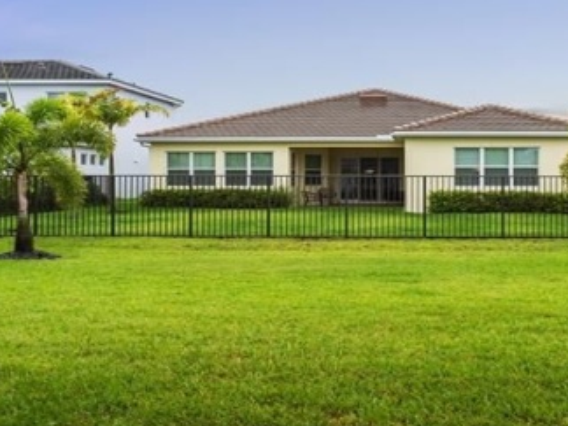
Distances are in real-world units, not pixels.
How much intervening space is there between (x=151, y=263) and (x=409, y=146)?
14.0 meters

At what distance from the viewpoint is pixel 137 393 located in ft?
17.1

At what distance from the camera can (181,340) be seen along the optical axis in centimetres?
683

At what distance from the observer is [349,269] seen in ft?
38.9

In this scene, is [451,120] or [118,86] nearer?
[451,120]

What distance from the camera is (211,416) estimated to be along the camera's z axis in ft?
15.4

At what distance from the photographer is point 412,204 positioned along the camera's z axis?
24599 mm

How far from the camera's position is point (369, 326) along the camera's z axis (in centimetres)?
715

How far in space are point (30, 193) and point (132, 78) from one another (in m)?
21.7

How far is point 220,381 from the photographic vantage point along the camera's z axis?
5422 millimetres

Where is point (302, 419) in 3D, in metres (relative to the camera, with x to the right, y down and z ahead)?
(0.13, 1.15, 4.55)

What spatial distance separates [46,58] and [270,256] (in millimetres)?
27408

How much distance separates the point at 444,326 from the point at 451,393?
85.5 inches

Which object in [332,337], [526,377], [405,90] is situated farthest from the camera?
[405,90]

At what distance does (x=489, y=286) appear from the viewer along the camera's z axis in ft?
31.8

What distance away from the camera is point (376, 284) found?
32.8ft

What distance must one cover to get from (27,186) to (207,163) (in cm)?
1260

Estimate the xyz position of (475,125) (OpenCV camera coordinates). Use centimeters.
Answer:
(616, -279, 2473)

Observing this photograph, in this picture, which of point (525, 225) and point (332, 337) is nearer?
point (332, 337)

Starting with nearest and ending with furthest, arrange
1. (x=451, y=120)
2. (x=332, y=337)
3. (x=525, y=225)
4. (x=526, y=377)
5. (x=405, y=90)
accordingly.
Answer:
(x=526, y=377) < (x=332, y=337) < (x=525, y=225) < (x=451, y=120) < (x=405, y=90)

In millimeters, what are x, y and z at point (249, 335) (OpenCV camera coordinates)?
(-245, 1031, 6949)

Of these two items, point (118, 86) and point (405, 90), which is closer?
point (405, 90)

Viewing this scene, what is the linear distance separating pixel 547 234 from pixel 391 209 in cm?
718
